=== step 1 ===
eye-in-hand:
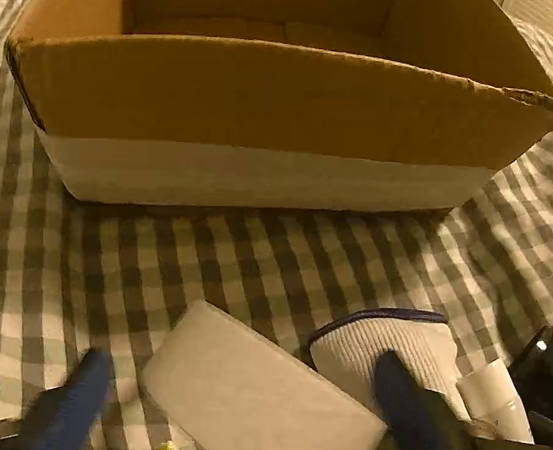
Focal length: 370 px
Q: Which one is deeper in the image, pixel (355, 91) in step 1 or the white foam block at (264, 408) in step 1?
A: That's pixel (355, 91) in step 1.
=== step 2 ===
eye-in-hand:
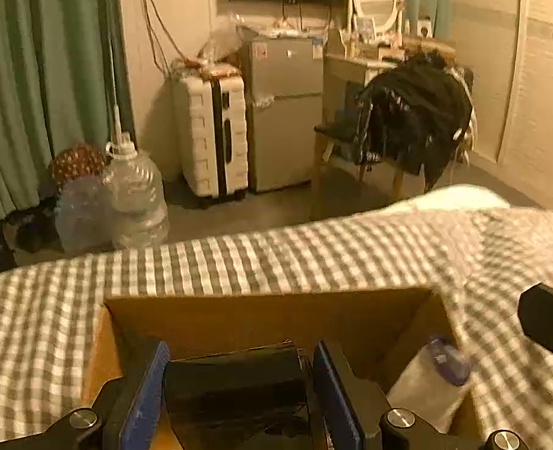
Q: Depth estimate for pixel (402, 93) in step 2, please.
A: 1198mm or so.
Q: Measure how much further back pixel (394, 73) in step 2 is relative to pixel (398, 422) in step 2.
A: That's about 1194mm.
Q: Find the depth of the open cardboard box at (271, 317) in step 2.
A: Looks like 234mm.
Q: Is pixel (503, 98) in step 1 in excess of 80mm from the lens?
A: Yep
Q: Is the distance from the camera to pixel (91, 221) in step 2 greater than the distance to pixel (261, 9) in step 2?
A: Nope
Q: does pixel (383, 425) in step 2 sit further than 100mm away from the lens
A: Nope
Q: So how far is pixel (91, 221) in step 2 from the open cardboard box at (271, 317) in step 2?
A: Straight line: 1512mm.
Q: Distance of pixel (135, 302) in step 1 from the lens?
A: Pixel (135, 302) in step 1 sits about 155mm away.
